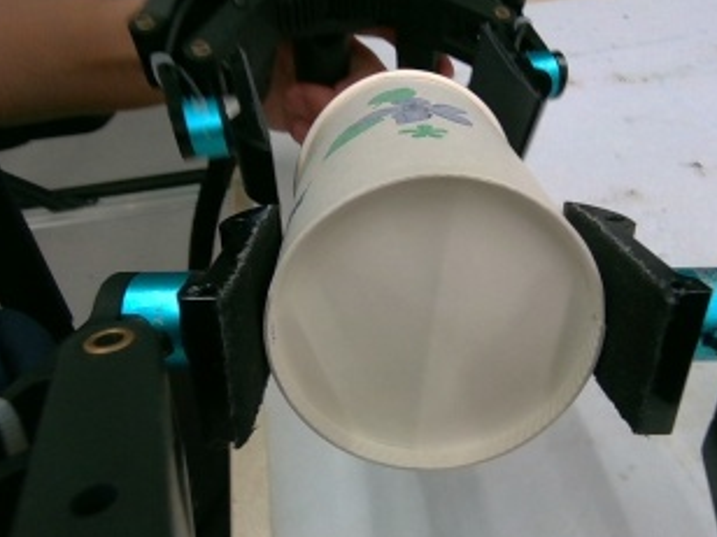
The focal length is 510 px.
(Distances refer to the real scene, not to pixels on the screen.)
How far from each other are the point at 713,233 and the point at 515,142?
161 millimetres

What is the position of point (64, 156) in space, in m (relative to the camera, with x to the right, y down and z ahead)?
(-0.918, -0.350, 1.617)

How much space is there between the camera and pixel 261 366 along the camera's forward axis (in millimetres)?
90

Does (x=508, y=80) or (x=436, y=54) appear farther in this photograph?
(x=436, y=54)

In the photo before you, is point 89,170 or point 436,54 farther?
point 89,170

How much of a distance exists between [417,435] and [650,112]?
33.8 cm

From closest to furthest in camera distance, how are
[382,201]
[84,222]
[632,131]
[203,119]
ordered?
[382,201] → [203,119] → [632,131] → [84,222]

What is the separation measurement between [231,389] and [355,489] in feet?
0.382

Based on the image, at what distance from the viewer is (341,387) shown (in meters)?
0.084

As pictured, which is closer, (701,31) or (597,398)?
(597,398)

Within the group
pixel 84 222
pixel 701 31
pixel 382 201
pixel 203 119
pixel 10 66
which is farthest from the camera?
pixel 84 222

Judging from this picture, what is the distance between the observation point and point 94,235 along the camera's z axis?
53.08 inches

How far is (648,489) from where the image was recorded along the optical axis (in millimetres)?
164

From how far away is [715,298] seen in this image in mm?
71

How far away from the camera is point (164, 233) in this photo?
4.369 ft

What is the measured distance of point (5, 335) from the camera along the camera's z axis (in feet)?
1.017

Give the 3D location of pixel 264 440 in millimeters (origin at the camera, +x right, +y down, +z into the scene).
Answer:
(-36, 66, 195)

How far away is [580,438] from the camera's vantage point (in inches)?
7.08

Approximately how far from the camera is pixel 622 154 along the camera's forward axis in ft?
0.990

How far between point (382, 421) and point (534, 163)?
259 mm

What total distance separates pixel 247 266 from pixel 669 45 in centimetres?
46.1

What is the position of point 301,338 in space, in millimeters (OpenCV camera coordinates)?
(-9, 11, 82)
